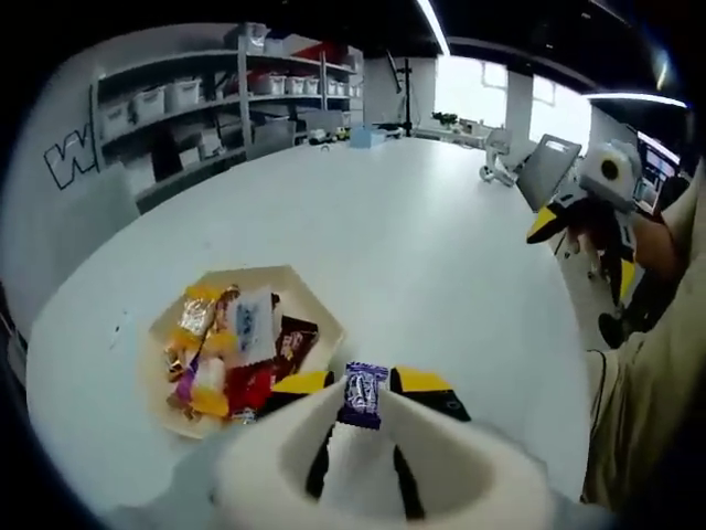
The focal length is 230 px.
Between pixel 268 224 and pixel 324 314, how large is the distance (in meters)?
0.28

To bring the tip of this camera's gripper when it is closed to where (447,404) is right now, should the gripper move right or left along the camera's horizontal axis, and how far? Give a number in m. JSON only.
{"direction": "right", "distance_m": 0.036}

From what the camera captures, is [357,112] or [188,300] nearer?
[188,300]

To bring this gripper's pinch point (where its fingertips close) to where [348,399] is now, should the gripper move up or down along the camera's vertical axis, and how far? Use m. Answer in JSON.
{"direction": "down", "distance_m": 0.023}

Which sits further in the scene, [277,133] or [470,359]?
[277,133]

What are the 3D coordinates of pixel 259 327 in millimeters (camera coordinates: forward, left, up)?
(185, 85, -53)

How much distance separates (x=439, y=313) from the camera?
243 mm

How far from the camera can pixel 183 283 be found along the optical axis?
11.09 inches

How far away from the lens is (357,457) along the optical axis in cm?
12.9

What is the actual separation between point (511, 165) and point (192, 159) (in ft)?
18.72

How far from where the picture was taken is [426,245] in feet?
1.14

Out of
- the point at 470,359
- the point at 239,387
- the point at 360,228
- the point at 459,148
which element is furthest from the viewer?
the point at 459,148

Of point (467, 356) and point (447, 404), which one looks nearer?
point (447, 404)

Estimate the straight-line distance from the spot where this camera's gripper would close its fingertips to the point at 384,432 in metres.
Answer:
0.08

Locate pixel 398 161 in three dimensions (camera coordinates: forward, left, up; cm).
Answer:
(82.1, -15.7, 40.0)

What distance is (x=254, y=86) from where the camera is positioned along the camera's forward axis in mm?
1946

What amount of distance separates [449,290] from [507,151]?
461.4 cm

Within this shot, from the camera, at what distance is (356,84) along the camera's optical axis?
11.143 ft

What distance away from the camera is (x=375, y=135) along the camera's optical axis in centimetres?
111.8

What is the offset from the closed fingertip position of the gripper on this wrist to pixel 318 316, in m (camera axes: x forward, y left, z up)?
(0.088, 0.034, 0.004)

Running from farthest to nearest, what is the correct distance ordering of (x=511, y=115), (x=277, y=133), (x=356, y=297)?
(x=511, y=115) → (x=277, y=133) → (x=356, y=297)

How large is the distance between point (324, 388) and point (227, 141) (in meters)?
2.82

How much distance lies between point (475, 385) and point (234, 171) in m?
1.08

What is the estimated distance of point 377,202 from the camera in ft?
1.58

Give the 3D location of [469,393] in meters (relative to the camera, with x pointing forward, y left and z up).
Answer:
(0.165, -0.098, -0.112)

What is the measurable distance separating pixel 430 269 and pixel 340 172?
0.51 meters

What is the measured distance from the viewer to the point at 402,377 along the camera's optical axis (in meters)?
0.10
